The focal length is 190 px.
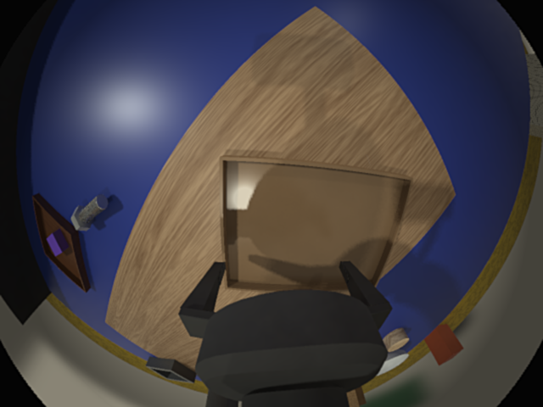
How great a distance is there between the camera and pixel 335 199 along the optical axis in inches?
5.55

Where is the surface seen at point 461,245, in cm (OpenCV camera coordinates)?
(27.5, 6.1, 16.9)

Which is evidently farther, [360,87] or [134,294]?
[134,294]

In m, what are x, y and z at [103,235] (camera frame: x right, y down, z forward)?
(-0.196, 0.037, 0.156)

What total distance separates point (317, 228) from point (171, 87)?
0.534 feet

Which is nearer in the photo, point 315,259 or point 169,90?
point 169,90

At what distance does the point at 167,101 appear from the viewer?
0.12m

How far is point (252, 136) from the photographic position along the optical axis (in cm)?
12.8

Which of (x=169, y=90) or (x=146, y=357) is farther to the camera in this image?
(x=146, y=357)

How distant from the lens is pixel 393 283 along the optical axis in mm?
181

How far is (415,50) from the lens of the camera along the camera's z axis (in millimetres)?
96

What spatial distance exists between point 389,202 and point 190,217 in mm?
171

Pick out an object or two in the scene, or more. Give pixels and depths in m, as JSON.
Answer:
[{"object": "cylinder", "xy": [395, 339], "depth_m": 0.208}, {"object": "block", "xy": [62, 240], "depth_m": 0.151}, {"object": "tray", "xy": [305, 222], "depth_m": 0.147}, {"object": "bolt", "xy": [88, 213], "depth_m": 0.126}]

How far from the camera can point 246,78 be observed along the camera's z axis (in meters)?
0.11

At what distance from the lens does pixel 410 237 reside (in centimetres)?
15.9

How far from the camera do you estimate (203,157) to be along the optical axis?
0.13m

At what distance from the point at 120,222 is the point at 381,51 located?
29.1 cm

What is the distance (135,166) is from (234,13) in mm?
153
